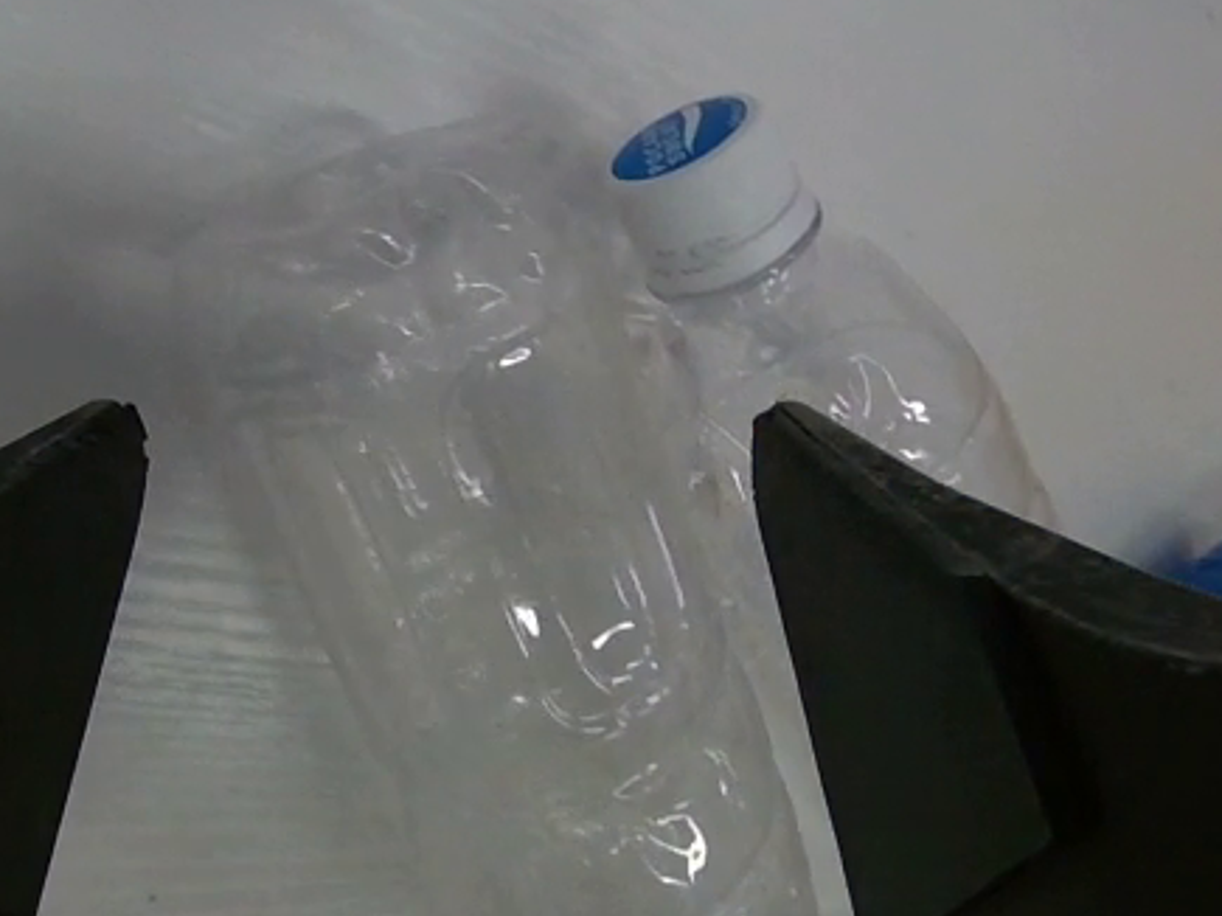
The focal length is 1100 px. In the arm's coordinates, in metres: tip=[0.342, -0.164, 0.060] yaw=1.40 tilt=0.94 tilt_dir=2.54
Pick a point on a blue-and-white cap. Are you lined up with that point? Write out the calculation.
Blue-and-white cap: at (717, 206)
Where the gripper would land if it went straight down: (324, 387)
Error right in the image: about 0.050 m
Error up in the image: about 0.030 m
Image right, in the arm's axes = (cos(yaw), sin(yaw)) = (cos(1.40), sin(1.40)) = (0.170, 0.985)
Image up, in the arm's axes = (-sin(yaw), cos(yaw)) = (-0.985, 0.170)
Move = error right * image right + error up * image up = 0.050 * (0.170, 0.985) + 0.030 * (-0.985, 0.170) = (-0.021, 0.054) m
Target = tip + move = (0.342, -0.164) + (-0.021, 0.054) = (0.321, -0.110) m
Length of the move = sqrt((-0.021)^2 + 0.054^2) = 0.058 m
Lined up (within 0.02 m)? 0.058 >= 0.02, so no
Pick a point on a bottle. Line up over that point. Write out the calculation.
Bottle: at (436, 417)
Where the gripper would land if it went straight down: (324, 387)
Error right in the image: about 0.023 m
Error up in the image: about -0.007 m
Image right, in the arm's axes = (cos(yaw), sin(yaw)) = (cos(1.40), sin(1.40)) = (0.170, 0.985)
Image up, in the arm's axes = (-sin(yaw), cos(yaw)) = (-0.985, 0.170)
Move = error right * image right + error up * image up = 0.023 * (0.170, 0.985) + (-0.007) * (-0.985, 0.170) = (0.011, 0.021) m
Target = tip + move = (0.342, -0.164) + (0.011, 0.021) = (0.353, -0.143) m
Length of the move = sqrt(0.011^2 + 0.021^2) = 0.024 m
Lined up before moving (within 0.02 m)? 0.024 >= 0.02, so no
